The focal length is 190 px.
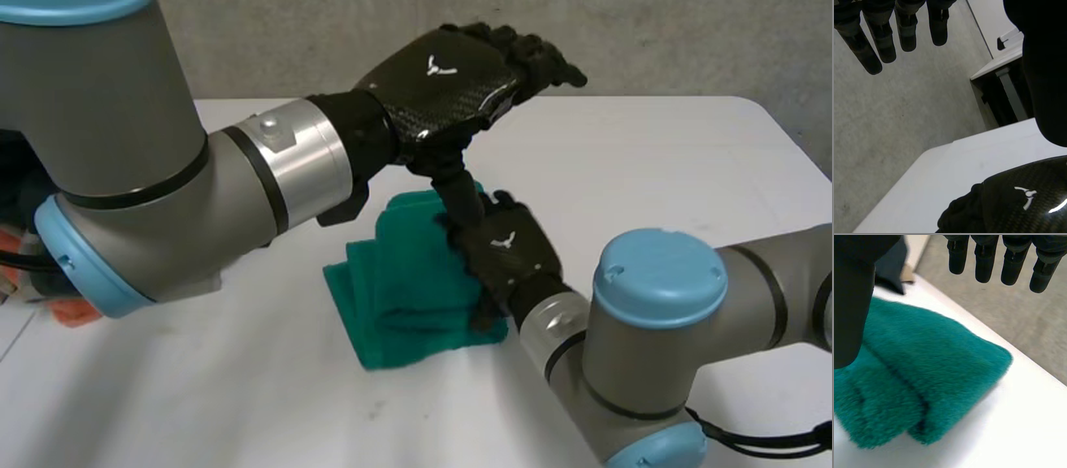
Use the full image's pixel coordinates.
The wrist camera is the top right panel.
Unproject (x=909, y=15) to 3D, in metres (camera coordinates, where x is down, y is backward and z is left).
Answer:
(-0.089, -0.167, 0.036)

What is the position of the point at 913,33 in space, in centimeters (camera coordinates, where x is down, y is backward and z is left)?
(-8.3, -18.8, 3.7)

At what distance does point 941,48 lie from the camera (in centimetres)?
138.9

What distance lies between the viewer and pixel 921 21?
4.109 feet

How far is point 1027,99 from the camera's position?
1.552 m

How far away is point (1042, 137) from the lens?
1.801 ft

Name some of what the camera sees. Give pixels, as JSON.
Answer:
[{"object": "desk", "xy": [1003, 63]}]

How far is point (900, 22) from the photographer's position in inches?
6.81

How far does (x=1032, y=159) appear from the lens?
1.572 ft

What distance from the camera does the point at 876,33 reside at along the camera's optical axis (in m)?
0.166

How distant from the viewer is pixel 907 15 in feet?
0.547
